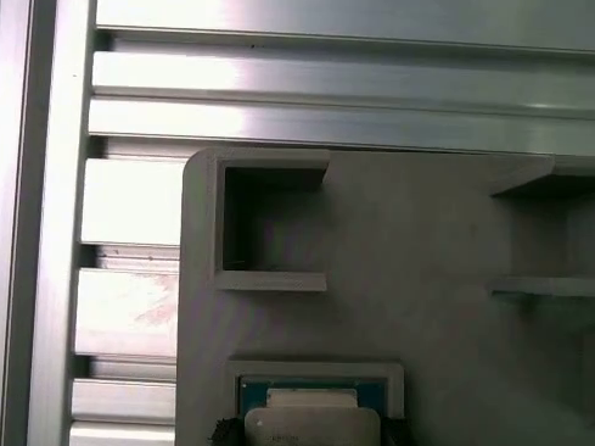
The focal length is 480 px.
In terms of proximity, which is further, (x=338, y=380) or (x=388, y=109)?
(x=388, y=109)

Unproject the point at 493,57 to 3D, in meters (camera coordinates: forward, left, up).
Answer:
(0.185, -0.073, 0.061)

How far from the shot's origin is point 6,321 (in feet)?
0.550

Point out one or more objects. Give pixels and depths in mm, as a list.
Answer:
- grey fixture (442, 230): 170 mm
- shallow square pocket (314, 385): 153 mm

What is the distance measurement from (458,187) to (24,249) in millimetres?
157

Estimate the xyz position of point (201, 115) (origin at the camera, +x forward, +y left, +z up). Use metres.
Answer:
(0.178, 0.035, 0.039)

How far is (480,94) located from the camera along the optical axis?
18.3cm

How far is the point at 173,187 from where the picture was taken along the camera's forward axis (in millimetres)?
176

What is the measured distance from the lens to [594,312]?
0.554ft

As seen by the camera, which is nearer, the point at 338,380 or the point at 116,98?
the point at 338,380

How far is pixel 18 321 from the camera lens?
0.169 metres

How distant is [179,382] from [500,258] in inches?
4.69

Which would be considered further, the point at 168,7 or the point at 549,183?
the point at 168,7

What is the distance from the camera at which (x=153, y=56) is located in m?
0.180

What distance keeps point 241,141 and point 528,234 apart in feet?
0.350

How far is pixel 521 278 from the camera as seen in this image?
0.154m

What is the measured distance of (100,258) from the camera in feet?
0.572

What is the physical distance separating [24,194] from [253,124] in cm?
8.7
